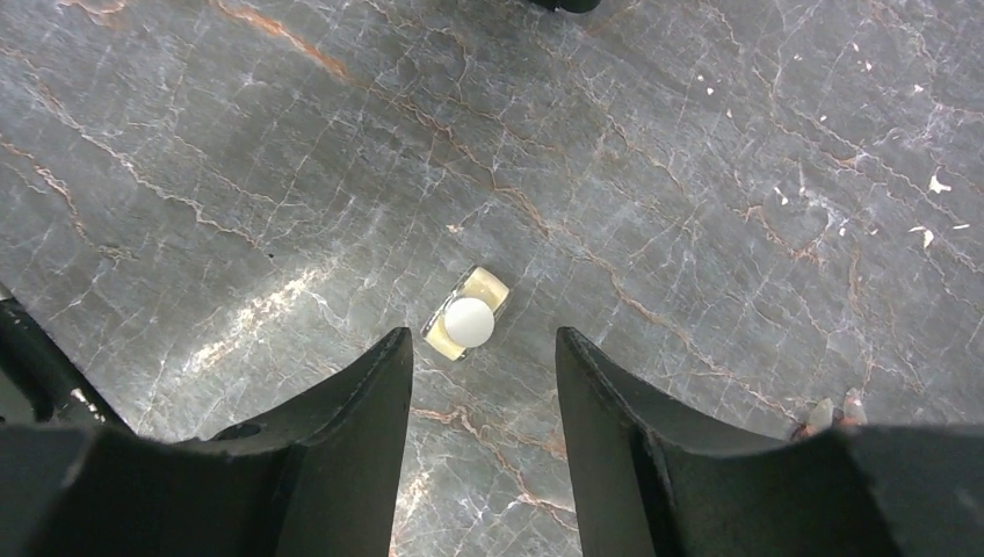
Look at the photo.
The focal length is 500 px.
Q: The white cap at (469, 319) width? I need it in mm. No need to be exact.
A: ~15 mm
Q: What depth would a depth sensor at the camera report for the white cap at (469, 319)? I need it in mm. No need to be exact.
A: ~155 mm
